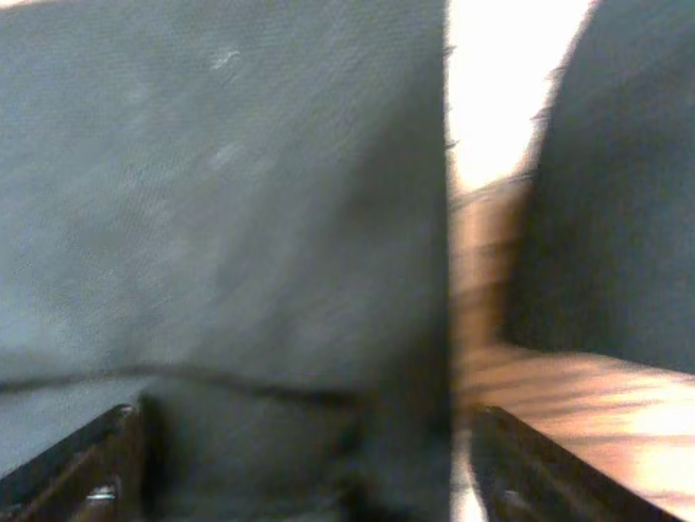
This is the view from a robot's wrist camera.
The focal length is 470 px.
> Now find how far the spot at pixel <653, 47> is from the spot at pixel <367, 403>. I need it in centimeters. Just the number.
8.5
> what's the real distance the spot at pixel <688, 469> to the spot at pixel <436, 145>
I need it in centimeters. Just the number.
7.9
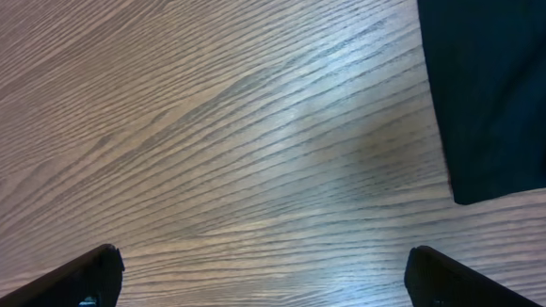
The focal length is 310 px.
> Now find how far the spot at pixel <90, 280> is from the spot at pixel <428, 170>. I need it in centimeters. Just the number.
21.8
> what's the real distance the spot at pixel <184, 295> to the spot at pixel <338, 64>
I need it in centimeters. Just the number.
26.6
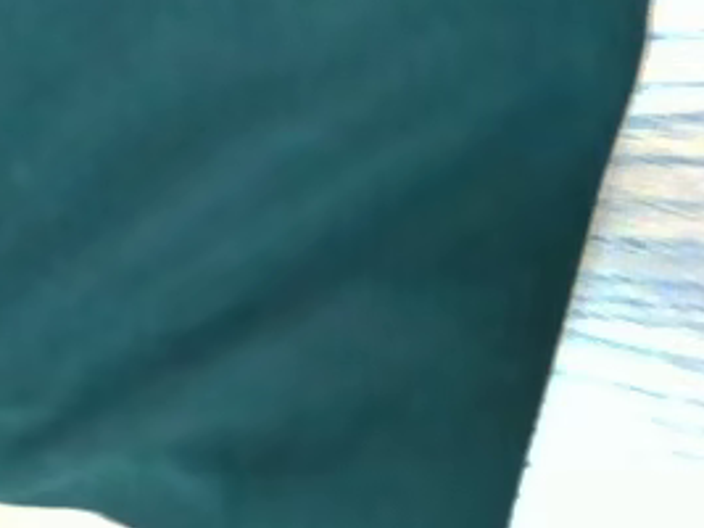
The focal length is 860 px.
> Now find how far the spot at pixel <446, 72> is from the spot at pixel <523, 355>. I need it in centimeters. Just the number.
6.7
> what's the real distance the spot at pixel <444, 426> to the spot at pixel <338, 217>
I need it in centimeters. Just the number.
5.7
